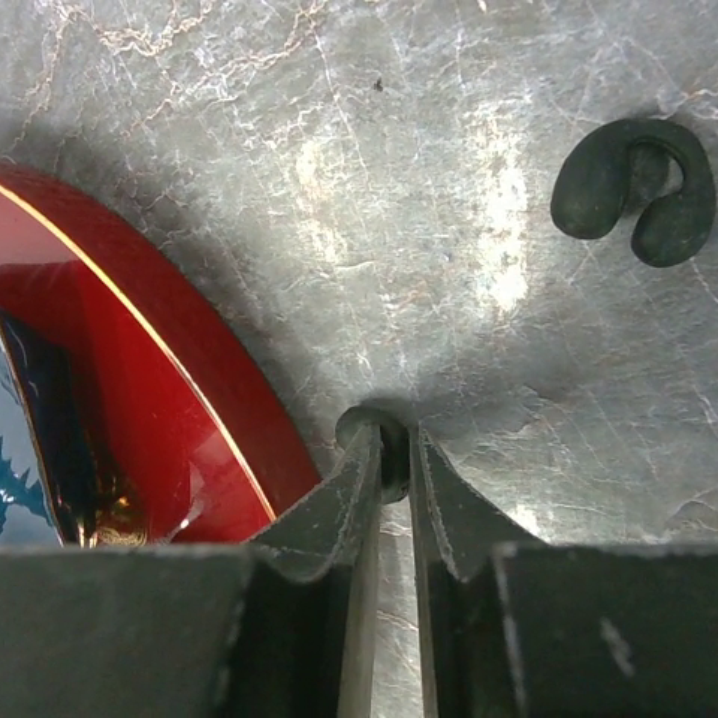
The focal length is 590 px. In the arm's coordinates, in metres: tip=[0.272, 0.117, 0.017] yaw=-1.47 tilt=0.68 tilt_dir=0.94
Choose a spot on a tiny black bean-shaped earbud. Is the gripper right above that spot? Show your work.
Tiny black bean-shaped earbud: at (591, 190)
Where the gripper would land: (400, 438)
Error right in the picture ≈ 0.043 m
Error up in the picture ≈ 0.066 m
Picture right, in the arm's axes = (cos(yaw), sin(yaw)) = (cos(-1.47), sin(-1.47)) = (0.101, -0.995)
Picture up, in the arm's axes = (-sin(yaw), cos(yaw)) = (0.995, 0.101)
Move = error right * picture right + error up * picture up = 0.043 * (0.101, -0.995) + 0.066 * (0.995, 0.101) = (0.070, -0.036) m
New position = tip + move = (0.272, 0.117) + (0.070, -0.036) = (0.342, 0.081) m
Length of the move = sqrt(0.070^2 + (-0.036)^2) = 0.079 m
Lined up (within 0.02 m)? 0.079 >= 0.02, so no
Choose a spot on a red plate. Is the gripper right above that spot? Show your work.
Red plate: at (175, 400)
Where the gripper would land: (400, 438)
Error right in the picture ≈ -0.092 m
Error up in the picture ≈ -0.016 m, after correcting for the viewing angle (in raw pixels, the point is above the landing spot)
Picture right, in the arm's axes = (cos(yaw), sin(yaw)) = (cos(-1.47), sin(-1.47)) = (0.101, -0.995)
Picture up, in the arm's axes = (-sin(yaw), cos(yaw)) = (0.995, 0.101)
Move = error right * picture right + error up * picture up = -0.092 * (0.101, -0.995) + (-0.016) * (0.995, 0.101) = (-0.025, 0.090) m
New position = tip + move = (0.272, 0.117) + (-0.025, 0.090) = (0.247, 0.207) m
Length of the move = sqrt((-0.025)^2 + 0.090^2) = 0.093 m
Lined up (within 0.02 m)? 0.093 >= 0.02, so no
